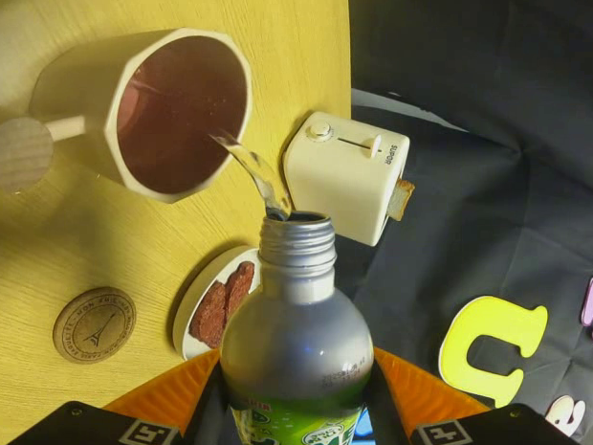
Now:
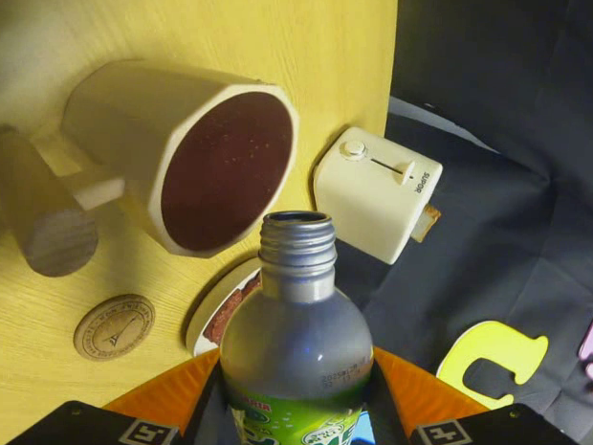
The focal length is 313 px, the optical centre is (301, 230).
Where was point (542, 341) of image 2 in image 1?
[541, 311]
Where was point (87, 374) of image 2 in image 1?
[71, 378]
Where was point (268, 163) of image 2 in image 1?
[226, 118]
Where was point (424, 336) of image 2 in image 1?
[418, 318]
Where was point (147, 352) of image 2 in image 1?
[133, 353]
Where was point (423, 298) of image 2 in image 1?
[412, 280]
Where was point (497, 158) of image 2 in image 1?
[466, 136]
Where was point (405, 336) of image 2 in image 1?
[399, 320]
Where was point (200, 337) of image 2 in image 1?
[186, 335]
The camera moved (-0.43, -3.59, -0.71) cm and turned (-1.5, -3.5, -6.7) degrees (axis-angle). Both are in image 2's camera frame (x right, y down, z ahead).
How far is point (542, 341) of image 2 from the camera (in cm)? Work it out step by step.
Match in image 1: (541, 311)
Lens distortion: too large to triangulate
Estimated depth ≈ 62.8 cm
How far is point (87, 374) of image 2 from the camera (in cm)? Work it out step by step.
Match in image 1: (71, 378)
Lens distortion: too large to triangulate
Estimated depth ≈ 23.7 cm
